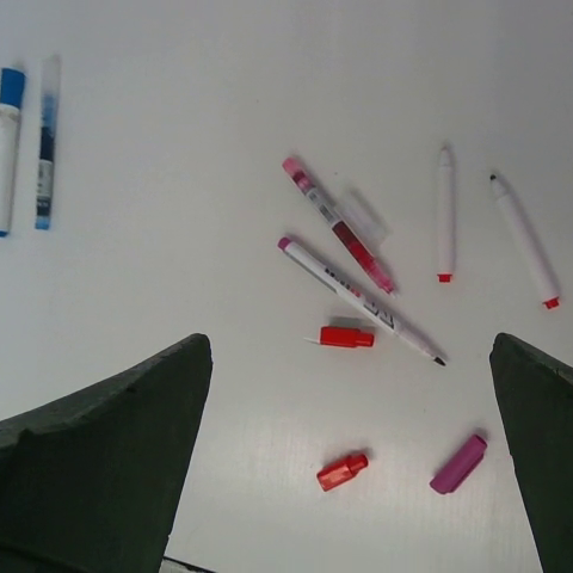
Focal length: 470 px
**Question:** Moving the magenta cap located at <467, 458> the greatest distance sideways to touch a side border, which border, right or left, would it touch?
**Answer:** left

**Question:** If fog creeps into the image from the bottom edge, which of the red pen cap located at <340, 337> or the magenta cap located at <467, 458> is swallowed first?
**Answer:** the magenta cap

